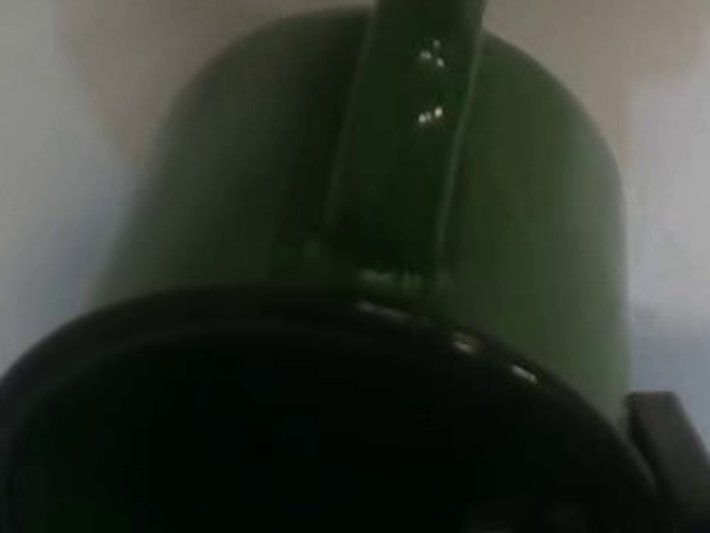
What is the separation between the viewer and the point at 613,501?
0.484ft

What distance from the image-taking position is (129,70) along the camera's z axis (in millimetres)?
250

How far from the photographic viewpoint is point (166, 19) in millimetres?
244

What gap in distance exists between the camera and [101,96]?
0.831 ft

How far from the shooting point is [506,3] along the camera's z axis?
0.23 metres

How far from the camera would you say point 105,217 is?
260 mm
